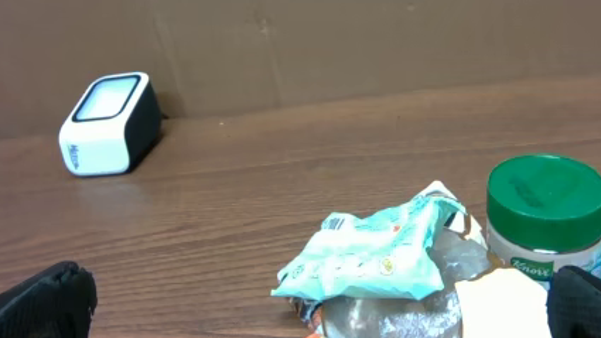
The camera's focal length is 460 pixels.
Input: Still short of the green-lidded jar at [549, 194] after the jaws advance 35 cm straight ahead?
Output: No.
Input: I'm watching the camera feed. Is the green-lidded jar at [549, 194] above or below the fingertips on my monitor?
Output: Above.
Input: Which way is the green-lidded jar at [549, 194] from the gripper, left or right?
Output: right
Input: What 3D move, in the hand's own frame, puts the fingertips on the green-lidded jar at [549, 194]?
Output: 12.3 cm right, 7.4 cm down and 14.6 cm forward.
